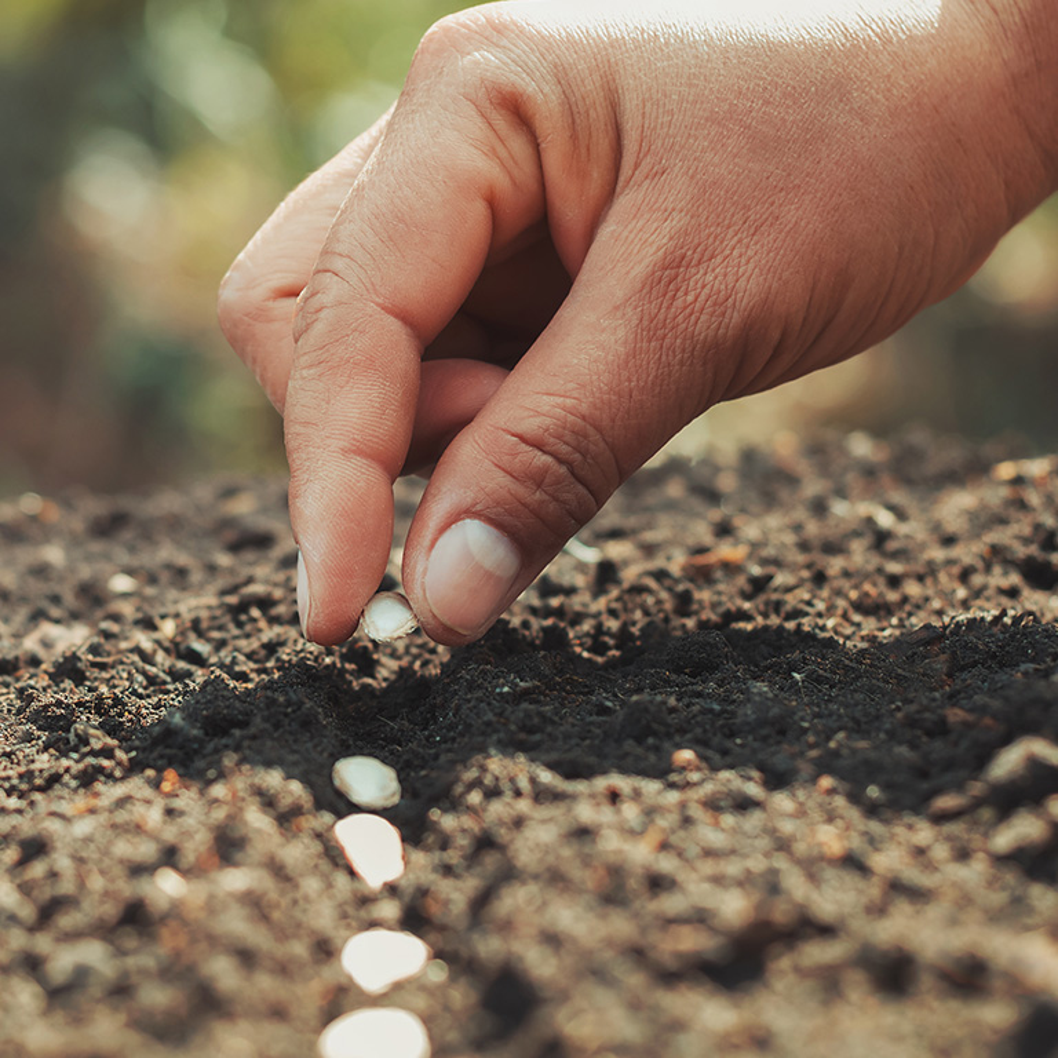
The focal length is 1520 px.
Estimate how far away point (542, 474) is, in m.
0.257
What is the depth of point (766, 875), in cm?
19.9
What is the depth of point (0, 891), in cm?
21.1
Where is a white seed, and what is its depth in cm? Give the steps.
Pixel: (383, 958)
Edge pixels: (342, 965), (431, 952)
Span in the image = √((431 - 342)² + (965 - 952)²) = 90 px
True span ≈ 1.2 cm
Distance = focal length · true span / span in the image = 1520 · 1.2 / 90 = 20.3 cm
